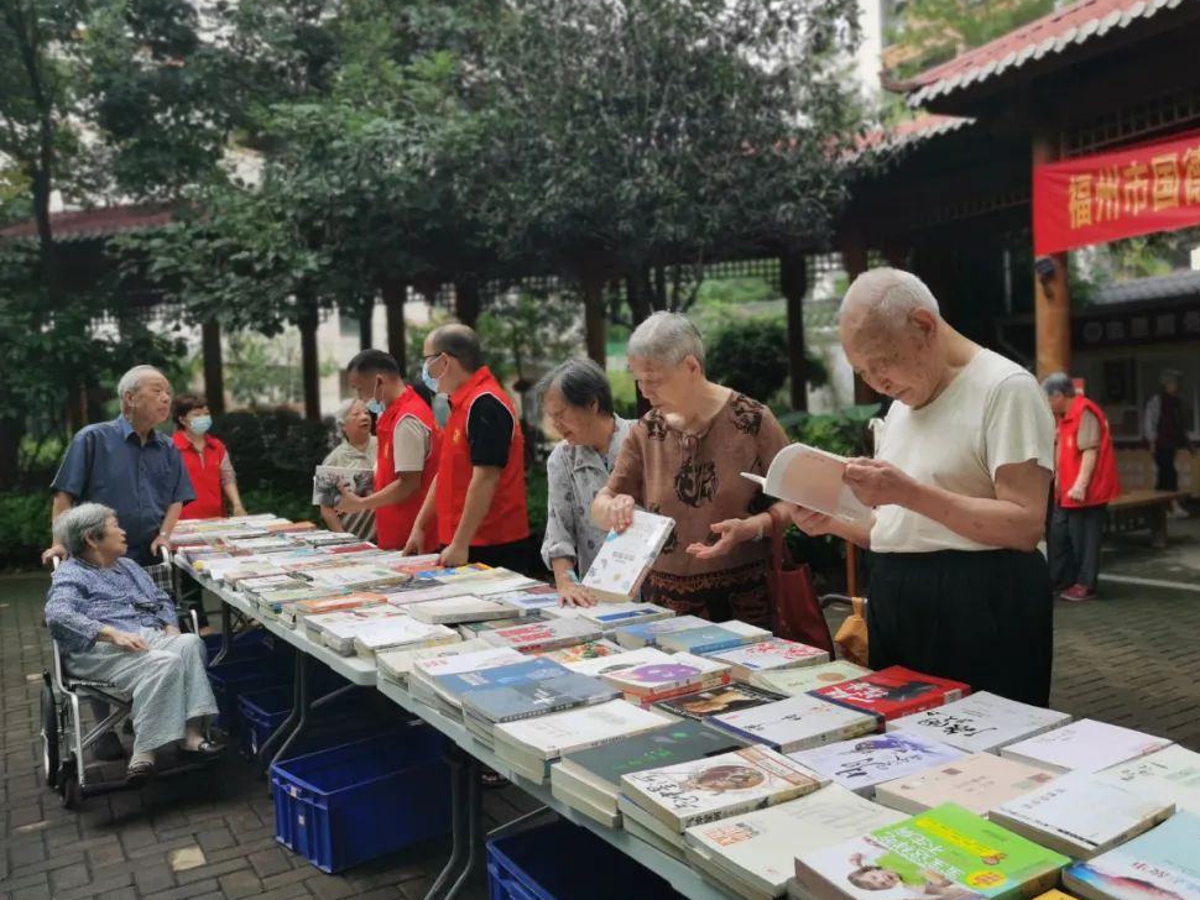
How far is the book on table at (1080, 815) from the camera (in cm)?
136.2
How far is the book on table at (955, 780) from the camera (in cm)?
151.1
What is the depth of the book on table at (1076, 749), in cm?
164.7
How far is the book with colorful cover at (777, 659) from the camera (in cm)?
226.6
